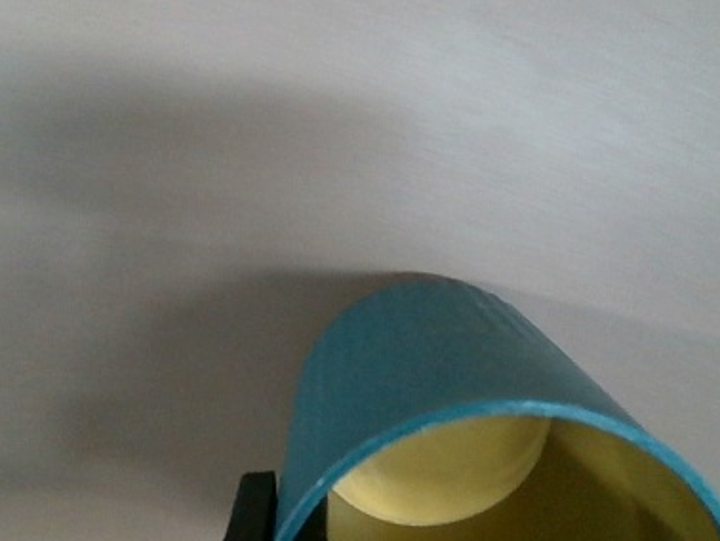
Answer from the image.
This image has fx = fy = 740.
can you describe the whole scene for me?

a teal cup with a yellow interior is at the bottom of the view, with its open end facing the camera. part of a black gripper finger shows at its left edge. the rest is a plain, pale greyish surface with soft shadows on it.

checking depth order, the spot at pixel (x=477, y=540) or the teal cup at (x=482, y=410) nearer the camera?

The teal cup at (x=482, y=410)

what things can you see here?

a blue-teal cup with a yellow inside, a bit of a black gripper, and a pale surface.

I want to know how far the spot at pixel (x=410, y=412) is from the camera. A rough figure will do.

12 cm

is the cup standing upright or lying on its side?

lying on its side

